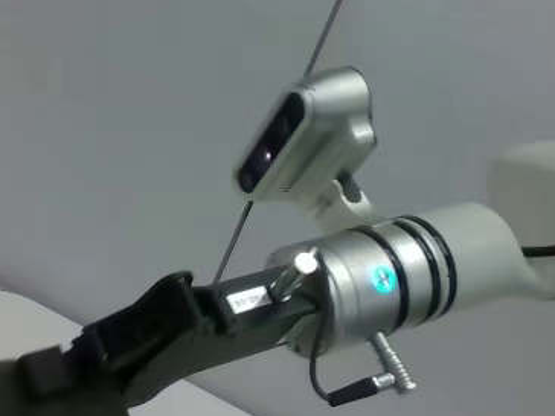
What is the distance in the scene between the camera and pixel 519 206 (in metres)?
0.57

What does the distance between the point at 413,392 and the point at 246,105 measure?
29.6 cm

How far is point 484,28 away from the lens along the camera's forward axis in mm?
832

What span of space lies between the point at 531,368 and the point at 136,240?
0.37 metres

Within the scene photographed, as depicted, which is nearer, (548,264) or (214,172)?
(548,264)

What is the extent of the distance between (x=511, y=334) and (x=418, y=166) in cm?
16.1

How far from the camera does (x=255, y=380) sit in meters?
0.86

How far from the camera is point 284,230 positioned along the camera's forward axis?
85.9cm

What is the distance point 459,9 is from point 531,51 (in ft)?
0.23

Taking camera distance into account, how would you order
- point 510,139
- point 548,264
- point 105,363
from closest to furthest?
point 105,363 → point 548,264 → point 510,139

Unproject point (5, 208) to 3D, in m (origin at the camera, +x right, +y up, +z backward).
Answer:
(-0.272, 0.000, -0.910)

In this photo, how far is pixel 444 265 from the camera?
0.52m

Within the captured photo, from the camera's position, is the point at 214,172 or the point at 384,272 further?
the point at 214,172

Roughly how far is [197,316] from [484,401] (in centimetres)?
44.5

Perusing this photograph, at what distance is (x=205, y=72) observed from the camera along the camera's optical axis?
876 millimetres

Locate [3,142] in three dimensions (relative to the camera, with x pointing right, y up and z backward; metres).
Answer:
(-0.274, 0.066, -0.912)

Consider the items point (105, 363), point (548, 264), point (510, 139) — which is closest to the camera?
point (105, 363)

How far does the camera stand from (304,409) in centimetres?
84.6

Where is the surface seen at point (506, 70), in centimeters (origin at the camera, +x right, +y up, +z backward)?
(19.7, 11.9, -82.8)

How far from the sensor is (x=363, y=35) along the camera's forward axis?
85.1 centimetres

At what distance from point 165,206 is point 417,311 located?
412 mm

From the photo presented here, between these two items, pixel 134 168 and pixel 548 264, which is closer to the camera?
pixel 548 264

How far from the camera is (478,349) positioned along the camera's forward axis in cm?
82.2
